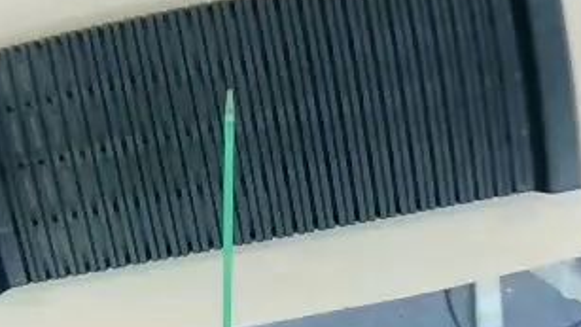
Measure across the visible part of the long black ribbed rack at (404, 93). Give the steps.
True span ~ 17.6 cm
Edges: (226, 1), (270, 239)
Span in the image = sqrt((270 - 226)**2 + (239 - 1)**2) = 242 px
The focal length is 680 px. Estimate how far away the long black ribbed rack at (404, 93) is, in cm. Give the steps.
Distance = focal length * true span / span in the image = 680 * 17.6 / 242 = 49.5 cm
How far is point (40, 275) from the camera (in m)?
0.505
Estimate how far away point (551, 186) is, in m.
0.464
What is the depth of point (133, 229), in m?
0.501
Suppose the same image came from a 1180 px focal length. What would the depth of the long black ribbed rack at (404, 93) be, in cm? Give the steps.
Distance = focal length * true span / span in the image = 1180 * 17.6 / 242 = 85.8 cm
